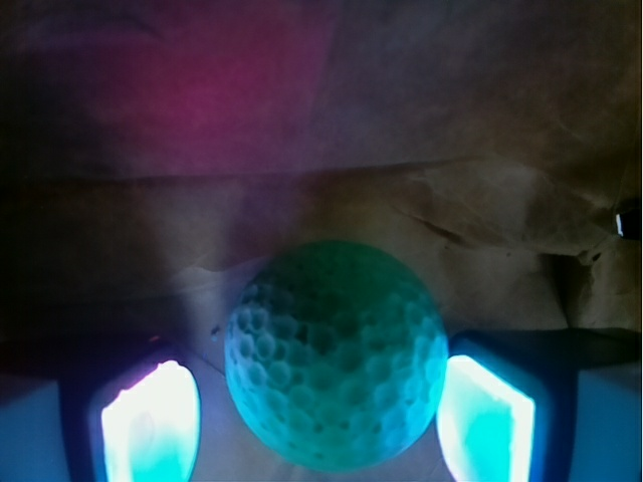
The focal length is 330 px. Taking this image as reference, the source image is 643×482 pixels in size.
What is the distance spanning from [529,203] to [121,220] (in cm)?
9.0

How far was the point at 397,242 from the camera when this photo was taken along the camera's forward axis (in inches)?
3.19

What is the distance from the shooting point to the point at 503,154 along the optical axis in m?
0.07

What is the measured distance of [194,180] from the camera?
0.228 ft

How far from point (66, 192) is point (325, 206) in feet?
0.18

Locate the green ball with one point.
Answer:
(338, 353)

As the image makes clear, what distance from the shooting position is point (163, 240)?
2.82 inches

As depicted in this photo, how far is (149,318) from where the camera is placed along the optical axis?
2.95 inches

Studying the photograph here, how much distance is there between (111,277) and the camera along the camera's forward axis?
0.07 meters

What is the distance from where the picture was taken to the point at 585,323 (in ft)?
0.27

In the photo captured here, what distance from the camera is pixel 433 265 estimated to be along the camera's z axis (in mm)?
84

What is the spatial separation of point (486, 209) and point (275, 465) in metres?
0.08

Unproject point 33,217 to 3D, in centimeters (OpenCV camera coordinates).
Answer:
(-5.8, -0.6, 6.7)

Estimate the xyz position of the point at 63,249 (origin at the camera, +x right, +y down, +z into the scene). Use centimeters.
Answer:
(-5.2, 0.1, 6.8)

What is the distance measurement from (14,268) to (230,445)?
61 mm
